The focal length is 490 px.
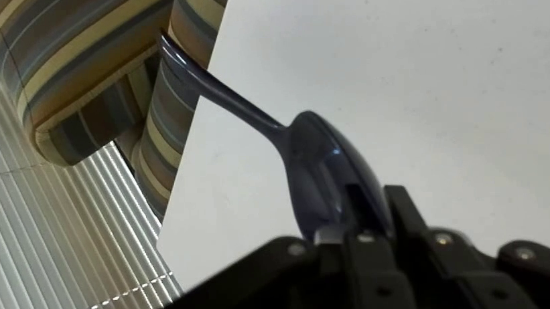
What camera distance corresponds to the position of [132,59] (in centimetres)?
62.6

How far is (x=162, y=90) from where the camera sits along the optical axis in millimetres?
601

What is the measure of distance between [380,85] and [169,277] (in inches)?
36.27

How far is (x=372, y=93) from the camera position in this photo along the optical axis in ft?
0.95

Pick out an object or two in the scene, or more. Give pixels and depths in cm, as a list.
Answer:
- black ladle [314,170]: 17.4 cm

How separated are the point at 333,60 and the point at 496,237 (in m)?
0.14

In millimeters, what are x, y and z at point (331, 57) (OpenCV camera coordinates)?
(36, -61, 306)

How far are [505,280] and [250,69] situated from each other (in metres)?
0.29

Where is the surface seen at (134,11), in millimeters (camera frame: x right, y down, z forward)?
(-180, -183, 638)

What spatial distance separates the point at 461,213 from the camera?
26.6 cm

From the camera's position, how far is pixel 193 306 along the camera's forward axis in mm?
98

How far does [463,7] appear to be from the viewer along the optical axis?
0.766 ft

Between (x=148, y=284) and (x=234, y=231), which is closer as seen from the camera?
(x=234, y=231)

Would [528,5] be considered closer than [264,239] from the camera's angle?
Yes

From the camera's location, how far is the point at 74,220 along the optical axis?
1.11 meters

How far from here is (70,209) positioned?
112.3 cm

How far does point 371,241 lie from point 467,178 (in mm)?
153

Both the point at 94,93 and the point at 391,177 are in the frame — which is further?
the point at 94,93
